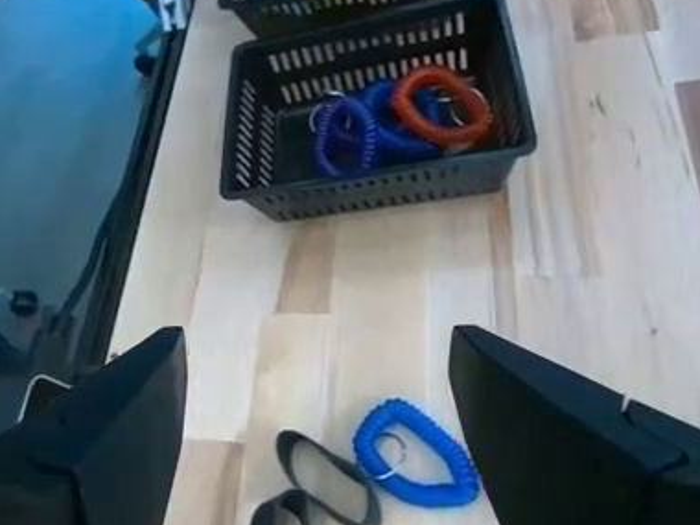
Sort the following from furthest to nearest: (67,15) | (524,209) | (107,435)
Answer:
(67,15), (524,209), (107,435)

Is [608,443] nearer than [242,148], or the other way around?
[608,443]

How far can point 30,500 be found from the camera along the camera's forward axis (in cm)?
4.7

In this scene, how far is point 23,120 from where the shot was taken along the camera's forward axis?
1.773 metres

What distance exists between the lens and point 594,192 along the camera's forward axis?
12.83 inches

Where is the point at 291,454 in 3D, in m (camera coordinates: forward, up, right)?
(0.292, -0.093, -0.029)

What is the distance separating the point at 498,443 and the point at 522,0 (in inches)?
14.70

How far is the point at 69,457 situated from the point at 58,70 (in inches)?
83.33

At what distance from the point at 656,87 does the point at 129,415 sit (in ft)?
1.168

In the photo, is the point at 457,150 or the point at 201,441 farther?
the point at 457,150

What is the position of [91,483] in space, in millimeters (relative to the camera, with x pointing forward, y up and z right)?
(59, -23, -27)

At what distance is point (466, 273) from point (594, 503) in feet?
0.823

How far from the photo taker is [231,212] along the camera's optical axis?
0.369 meters

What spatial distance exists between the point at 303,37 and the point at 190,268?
15.5cm

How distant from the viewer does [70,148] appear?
1.659 meters

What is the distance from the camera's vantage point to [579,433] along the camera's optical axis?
73mm

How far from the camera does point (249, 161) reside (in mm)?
340

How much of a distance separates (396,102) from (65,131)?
5.407 ft

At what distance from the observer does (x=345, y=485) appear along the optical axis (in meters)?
0.281

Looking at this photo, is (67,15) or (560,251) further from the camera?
(67,15)

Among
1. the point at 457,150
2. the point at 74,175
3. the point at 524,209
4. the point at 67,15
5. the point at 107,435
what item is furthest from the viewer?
the point at 67,15

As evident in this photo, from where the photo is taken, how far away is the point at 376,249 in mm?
337

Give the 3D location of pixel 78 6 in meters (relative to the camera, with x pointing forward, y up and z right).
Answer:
(1.992, 0.915, -0.967)
